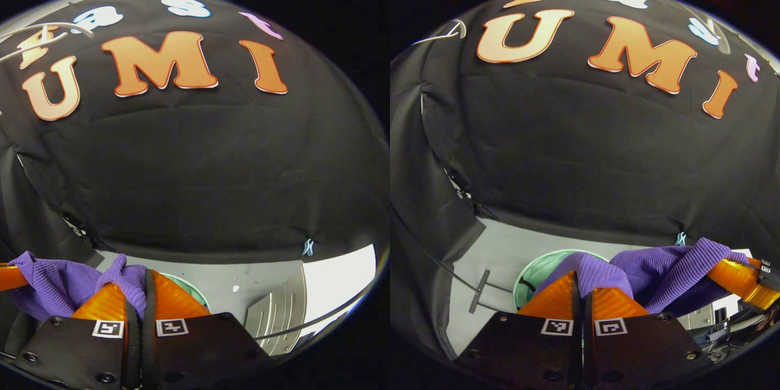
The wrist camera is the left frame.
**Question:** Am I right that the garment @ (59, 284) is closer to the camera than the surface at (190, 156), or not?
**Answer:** yep

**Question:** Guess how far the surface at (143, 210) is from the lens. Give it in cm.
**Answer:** approximately 80.5 centimeters

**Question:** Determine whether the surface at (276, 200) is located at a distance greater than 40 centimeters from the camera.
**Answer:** yep

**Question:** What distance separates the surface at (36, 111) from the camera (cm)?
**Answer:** approximately 43.8 centimeters

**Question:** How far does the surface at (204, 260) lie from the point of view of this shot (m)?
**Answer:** approximately 1.057 meters

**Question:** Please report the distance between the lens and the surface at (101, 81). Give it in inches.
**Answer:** approximately 17.6 inches

